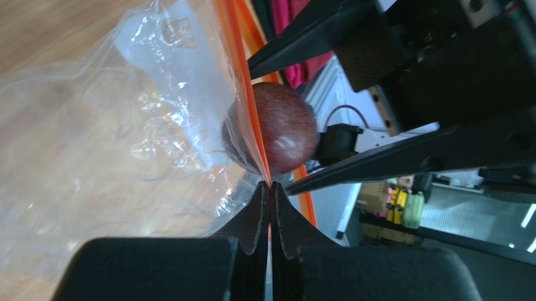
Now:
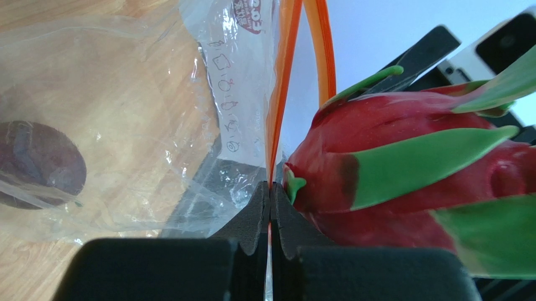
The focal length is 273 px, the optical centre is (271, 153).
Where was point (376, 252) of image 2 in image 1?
on the gripper
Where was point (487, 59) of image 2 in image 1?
moved
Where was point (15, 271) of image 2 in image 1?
[102, 212]
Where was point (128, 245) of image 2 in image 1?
on the gripper
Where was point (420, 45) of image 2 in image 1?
moved
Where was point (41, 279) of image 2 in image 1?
[123, 221]
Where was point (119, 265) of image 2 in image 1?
on the gripper
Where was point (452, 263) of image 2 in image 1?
on the gripper
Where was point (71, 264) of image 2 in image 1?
on the gripper
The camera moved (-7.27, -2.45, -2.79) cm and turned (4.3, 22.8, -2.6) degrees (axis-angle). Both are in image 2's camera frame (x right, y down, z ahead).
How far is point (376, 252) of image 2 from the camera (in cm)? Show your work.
Match in image 1: it moves with the camera, so can't triangulate
Estimated depth ≈ 3.3 cm
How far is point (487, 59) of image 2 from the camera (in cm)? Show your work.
Match in image 1: it moved, so can't triangulate
Estimated depth ≈ 21.9 cm
